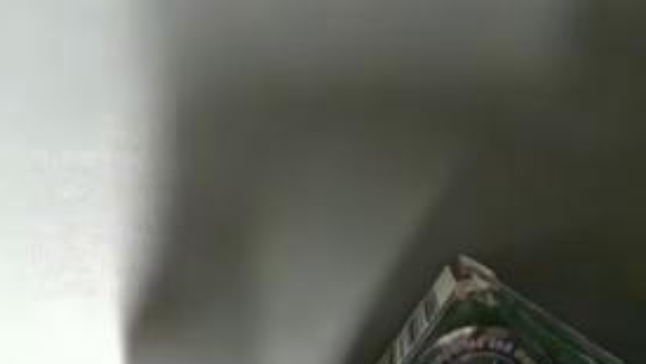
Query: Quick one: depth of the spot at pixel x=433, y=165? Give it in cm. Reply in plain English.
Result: Approximately 11 cm.
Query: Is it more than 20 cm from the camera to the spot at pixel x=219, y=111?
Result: No.
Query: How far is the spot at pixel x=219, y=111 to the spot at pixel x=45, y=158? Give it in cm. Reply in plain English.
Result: That's roughly 3 cm.
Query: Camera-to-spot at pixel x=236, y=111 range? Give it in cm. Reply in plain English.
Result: 11 cm, roughly.
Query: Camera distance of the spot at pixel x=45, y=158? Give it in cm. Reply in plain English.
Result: Depth: 11 cm.
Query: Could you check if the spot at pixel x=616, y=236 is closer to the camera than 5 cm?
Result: No.
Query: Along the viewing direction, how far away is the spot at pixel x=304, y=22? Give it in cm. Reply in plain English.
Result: It's 11 cm away.
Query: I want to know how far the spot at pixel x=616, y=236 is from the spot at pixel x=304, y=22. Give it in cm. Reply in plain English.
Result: The distance is about 5 cm.
